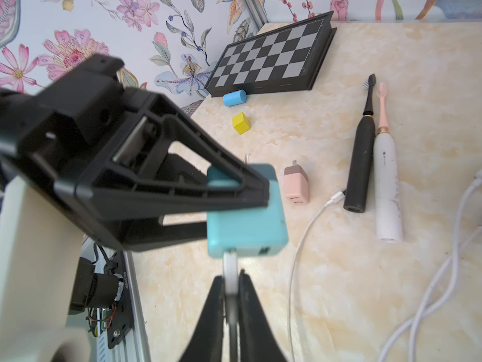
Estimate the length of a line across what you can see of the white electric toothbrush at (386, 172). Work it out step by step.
Actual size ≈ 22.0 cm
Opposite edges: (381, 82), (390, 242)
Apparent size = √((390 − 381)² + (242 − 82)²) = 160 px
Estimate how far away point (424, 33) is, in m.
0.321
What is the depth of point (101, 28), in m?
0.503
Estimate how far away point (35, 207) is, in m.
0.083
